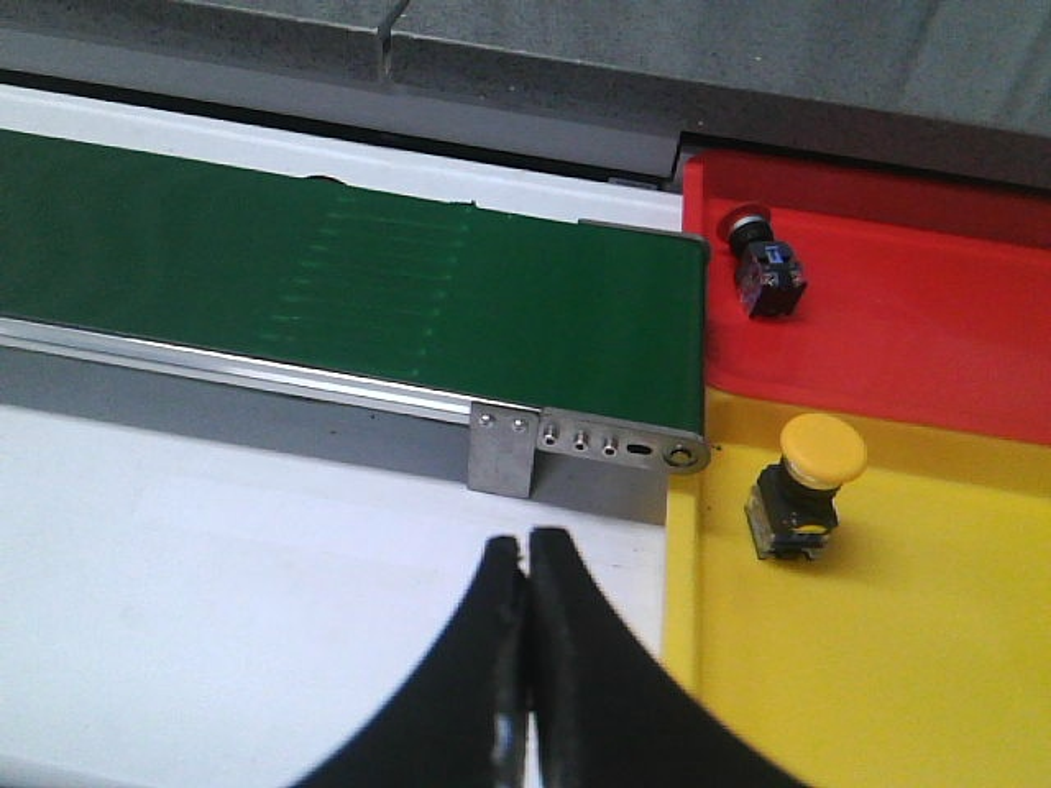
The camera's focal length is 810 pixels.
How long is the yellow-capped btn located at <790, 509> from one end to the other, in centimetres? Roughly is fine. ~8 centimetres
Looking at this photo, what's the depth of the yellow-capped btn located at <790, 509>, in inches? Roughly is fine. ~15 inches
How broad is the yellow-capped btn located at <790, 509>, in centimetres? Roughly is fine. ~4 centimetres
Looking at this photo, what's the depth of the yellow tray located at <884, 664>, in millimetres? ~372 millimetres
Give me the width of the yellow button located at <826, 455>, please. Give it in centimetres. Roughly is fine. ~4 centimetres
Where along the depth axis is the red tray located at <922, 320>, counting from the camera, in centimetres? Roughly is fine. ~54 centimetres
